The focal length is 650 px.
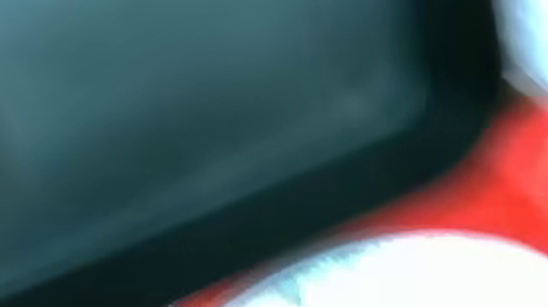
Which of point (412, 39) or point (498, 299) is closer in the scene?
point (412, 39)

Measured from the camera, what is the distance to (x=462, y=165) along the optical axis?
0.19 metres

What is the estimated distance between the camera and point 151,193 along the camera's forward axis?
0.622 ft

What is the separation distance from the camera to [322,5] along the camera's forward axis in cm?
18.4

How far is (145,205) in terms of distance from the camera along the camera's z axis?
190mm

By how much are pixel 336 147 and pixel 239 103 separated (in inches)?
1.30

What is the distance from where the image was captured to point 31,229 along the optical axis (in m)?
0.18

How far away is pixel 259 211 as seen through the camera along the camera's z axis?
19.5 cm

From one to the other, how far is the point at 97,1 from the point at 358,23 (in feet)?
0.23

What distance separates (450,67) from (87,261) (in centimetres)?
11.8

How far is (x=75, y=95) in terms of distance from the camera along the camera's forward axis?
0.17 metres

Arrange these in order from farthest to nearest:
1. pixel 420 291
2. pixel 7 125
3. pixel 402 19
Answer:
1. pixel 420 291
2. pixel 402 19
3. pixel 7 125

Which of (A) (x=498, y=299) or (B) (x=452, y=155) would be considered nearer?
(B) (x=452, y=155)

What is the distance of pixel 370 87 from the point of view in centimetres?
19.7

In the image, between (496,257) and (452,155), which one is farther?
(496,257)

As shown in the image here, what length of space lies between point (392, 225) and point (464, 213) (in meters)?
0.03

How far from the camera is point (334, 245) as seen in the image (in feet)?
0.67

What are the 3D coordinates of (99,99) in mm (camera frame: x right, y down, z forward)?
(-48, -15, 175)

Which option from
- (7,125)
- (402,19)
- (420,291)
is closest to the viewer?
(7,125)

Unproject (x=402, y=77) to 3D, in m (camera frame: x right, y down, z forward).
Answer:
(0.036, -0.021, 0.198)

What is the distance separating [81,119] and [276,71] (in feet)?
0.18

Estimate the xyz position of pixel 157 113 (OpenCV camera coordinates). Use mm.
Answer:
(-33, -11, 182)

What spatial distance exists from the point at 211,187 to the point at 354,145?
1.73 inches
